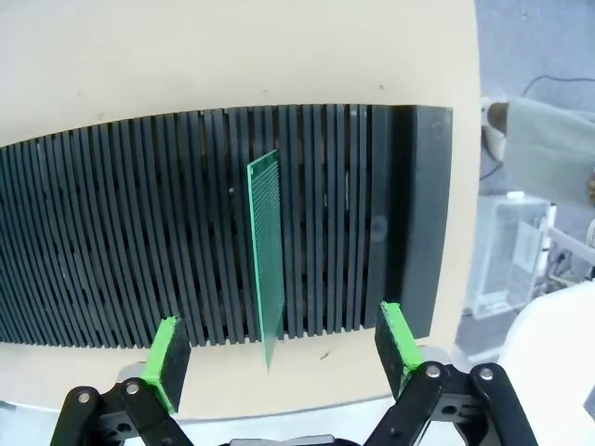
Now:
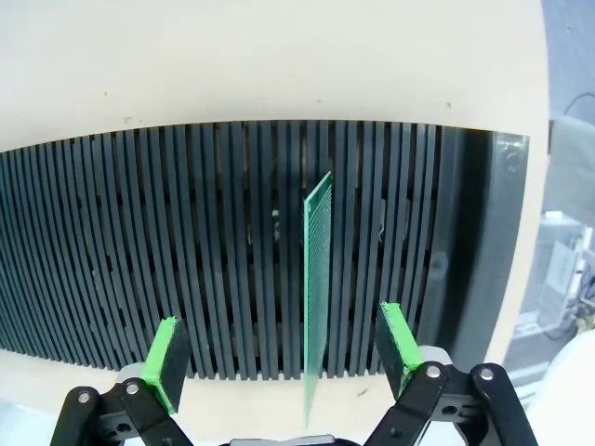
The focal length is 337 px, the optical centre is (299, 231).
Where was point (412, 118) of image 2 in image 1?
[347, 100]
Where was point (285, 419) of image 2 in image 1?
[257, 387]
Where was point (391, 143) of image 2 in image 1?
[327, 122]
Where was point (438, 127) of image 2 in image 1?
[369, 106]
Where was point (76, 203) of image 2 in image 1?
[58, 192]
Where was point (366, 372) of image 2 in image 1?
[324, 331]
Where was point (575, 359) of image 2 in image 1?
[534, 321]
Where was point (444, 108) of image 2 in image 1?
[377, 89]
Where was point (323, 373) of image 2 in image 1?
[285, 336]
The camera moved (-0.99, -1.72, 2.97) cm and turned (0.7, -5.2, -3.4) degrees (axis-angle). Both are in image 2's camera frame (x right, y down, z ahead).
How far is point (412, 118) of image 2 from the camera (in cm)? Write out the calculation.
In image 1: (347, 100)
Lens distortion: too large to triangulate
Depth by eye ≈ 19.8 cm
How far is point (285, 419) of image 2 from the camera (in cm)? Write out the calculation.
In image 1: (257, 387)
Lens distortion: too large to triangulate
Depth by eye ≈ 27.1 cm
